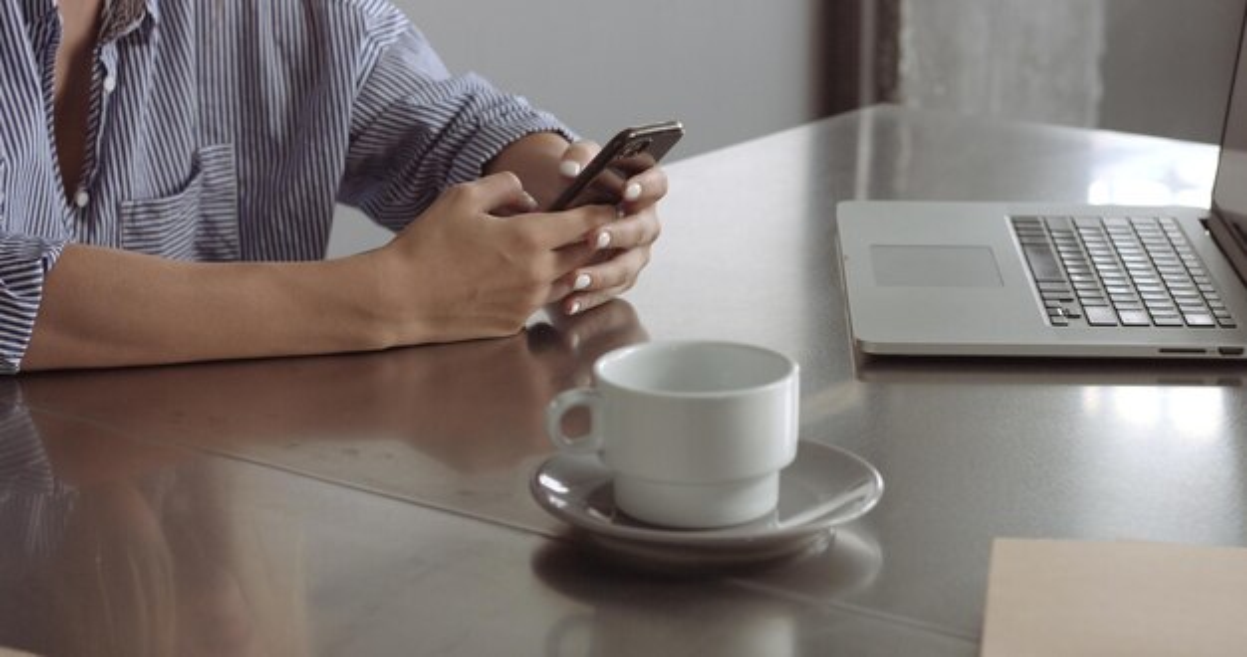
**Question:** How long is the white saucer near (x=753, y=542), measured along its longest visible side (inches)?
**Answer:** 6.0

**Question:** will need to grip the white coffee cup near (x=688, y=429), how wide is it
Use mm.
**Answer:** 82

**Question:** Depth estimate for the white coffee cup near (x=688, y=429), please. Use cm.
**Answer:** 118.1

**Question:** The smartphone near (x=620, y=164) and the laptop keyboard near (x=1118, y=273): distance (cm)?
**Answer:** 30.3

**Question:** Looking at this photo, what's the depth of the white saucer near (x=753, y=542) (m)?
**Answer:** 1.188

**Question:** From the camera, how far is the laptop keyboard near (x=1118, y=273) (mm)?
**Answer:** 1588

